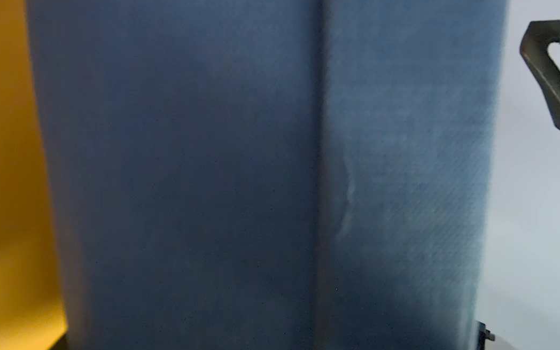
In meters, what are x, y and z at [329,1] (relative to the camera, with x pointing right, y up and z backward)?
(0.007, 0.024, -0.052)

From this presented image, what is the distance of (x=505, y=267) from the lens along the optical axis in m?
0.68

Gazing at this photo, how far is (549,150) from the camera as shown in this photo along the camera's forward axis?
601mm

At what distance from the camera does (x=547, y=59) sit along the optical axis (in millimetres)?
198

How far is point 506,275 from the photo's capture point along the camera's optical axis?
0.68 meters

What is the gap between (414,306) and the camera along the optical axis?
0.216ft

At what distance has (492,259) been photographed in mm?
684

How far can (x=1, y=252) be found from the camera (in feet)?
0.37

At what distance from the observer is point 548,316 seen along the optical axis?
0.68 meters

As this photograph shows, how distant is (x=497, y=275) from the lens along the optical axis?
689 mm
